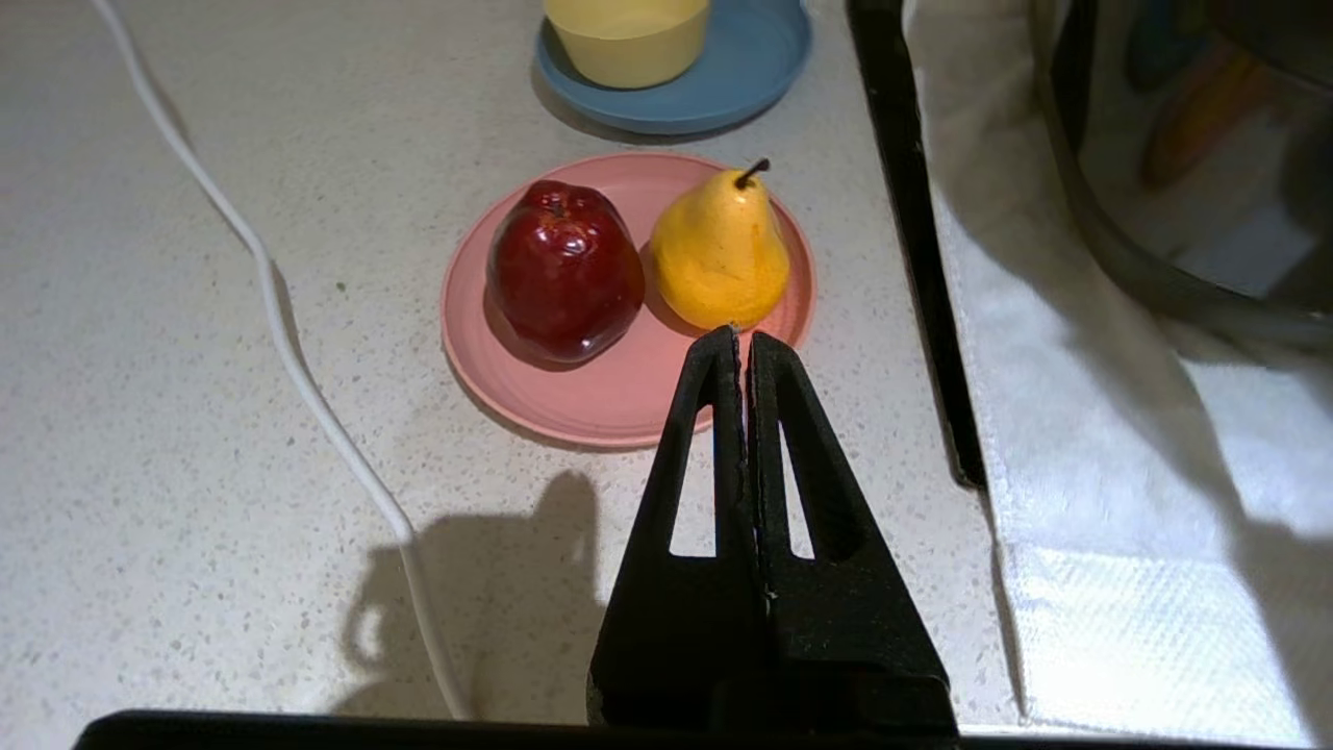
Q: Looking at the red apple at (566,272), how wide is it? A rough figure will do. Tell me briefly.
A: About 3 inches.
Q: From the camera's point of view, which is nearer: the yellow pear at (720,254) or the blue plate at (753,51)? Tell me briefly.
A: The yellow pear.
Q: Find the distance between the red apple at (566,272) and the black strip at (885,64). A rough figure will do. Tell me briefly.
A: Around 12 inches, point to point.
